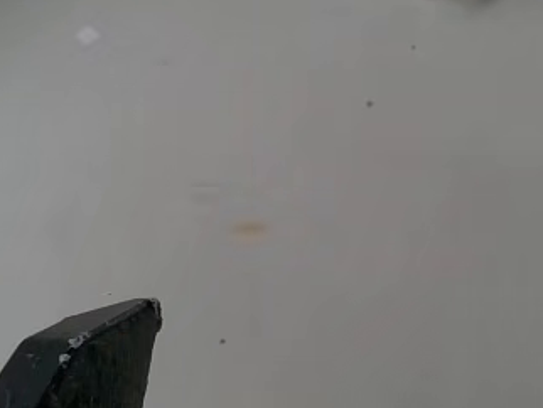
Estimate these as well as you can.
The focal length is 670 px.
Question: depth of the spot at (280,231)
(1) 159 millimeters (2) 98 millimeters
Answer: 1

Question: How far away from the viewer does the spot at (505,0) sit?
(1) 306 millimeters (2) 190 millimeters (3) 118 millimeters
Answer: 2

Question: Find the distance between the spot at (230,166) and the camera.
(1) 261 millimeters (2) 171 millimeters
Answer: 2

